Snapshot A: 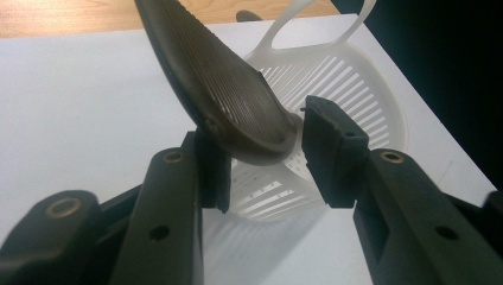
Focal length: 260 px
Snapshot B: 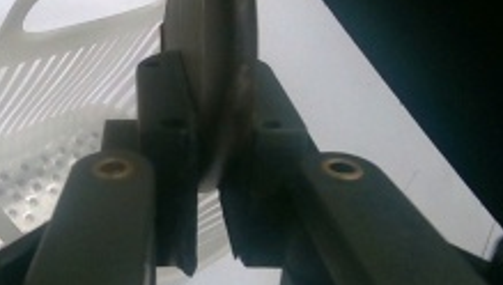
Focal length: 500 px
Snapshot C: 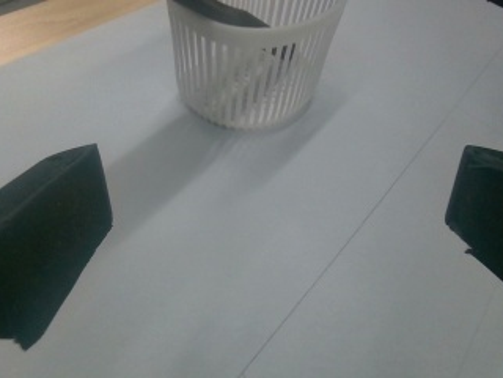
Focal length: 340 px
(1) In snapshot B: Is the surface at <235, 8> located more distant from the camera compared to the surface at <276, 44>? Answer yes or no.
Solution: no
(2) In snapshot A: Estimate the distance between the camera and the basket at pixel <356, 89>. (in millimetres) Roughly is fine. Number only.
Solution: 209
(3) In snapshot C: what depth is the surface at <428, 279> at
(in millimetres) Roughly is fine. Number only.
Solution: 222
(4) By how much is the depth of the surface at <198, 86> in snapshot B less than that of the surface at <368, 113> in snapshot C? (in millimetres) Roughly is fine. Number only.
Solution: 210
